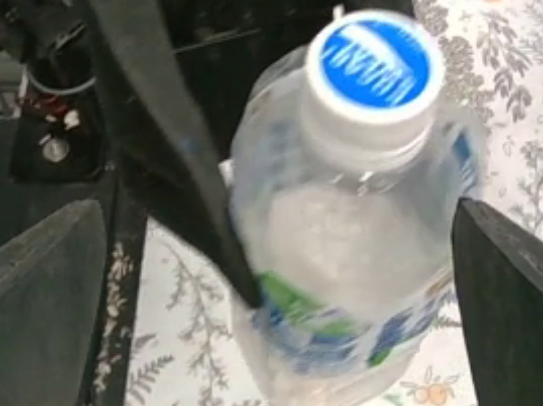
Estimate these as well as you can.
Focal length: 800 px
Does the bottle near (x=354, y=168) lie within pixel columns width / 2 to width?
yes
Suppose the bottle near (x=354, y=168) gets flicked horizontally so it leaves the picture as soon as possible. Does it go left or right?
right
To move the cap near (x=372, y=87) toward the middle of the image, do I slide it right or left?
left
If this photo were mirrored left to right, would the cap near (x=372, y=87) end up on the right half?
no
